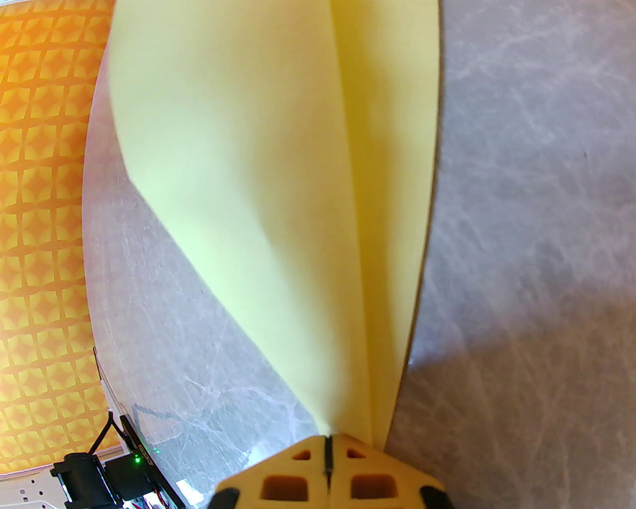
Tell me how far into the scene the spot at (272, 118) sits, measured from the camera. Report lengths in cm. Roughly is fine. Close to 9 centimetres.
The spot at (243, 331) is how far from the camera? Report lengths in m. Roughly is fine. Close to 0.12 metres.
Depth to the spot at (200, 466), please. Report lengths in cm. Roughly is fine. It's roughly 19 centimetres from the lens.
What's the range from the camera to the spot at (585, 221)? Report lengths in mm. Estimated at 44 millimetres.
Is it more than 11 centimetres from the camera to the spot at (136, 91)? yes
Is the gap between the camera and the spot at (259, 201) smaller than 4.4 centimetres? no
